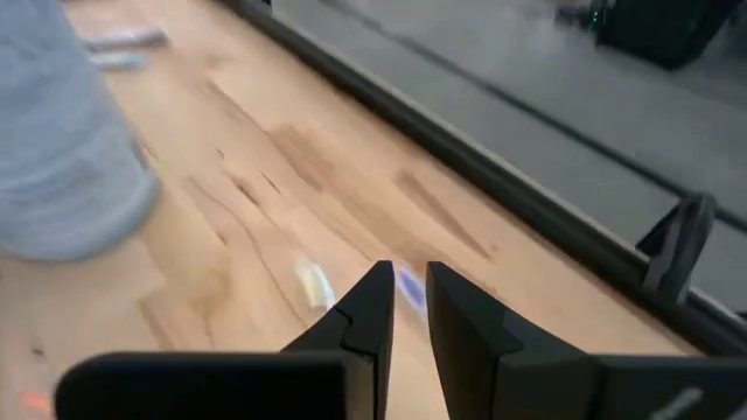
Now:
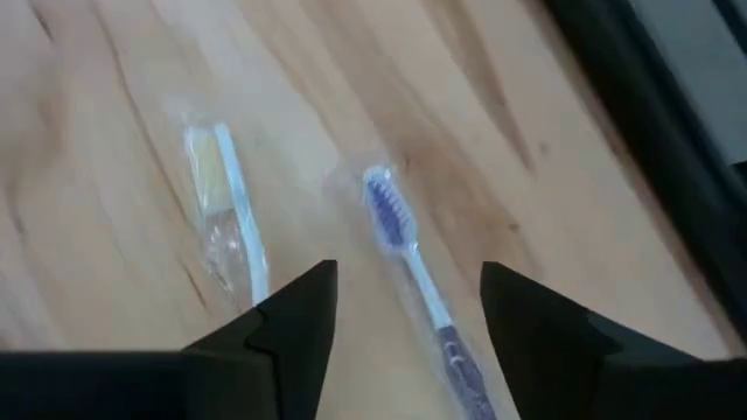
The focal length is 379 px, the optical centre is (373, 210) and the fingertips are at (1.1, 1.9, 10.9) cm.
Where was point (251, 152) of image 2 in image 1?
[333, 275]
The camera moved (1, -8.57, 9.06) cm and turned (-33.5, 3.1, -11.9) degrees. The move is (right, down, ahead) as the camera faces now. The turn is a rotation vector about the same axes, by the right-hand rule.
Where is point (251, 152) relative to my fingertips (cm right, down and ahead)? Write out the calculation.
Same point in image 1: (333, 275)
Lens distortion: small
Without the rotation = (333, 275) rotated by (33.5, -3.1, 11.9) degrees = (319, 31)
Parallax in y = 31 - 152 = -121 px
Pixels from centre = 31 - 210 = -179 px
Depth = (focal length * move down - pixels from centre * move ahead) / parallax = (379 * (-8.57) - (-179) * 9.06) / (-121) = (-3248.03 - (-1621.74)) / (-121) = -1626.29 / (-121) = 13.4 cm
Right of the camera = (x - centre x) * depth / focal length = (251 - 373) * 13.4 / 379 = -4.3 cm
Down from the camera = (y - centre y) * depth / focal length = (152 - 210) * 13.4 / 379 = -2.1 cm
From the fingertips = (right, down, depth) - fingertips = (-4.3, -2.1, 13.4) - (1.1, 1.9, 10.9) = (-5.4, -4.0, 2.5) cm
Between the fingers? no
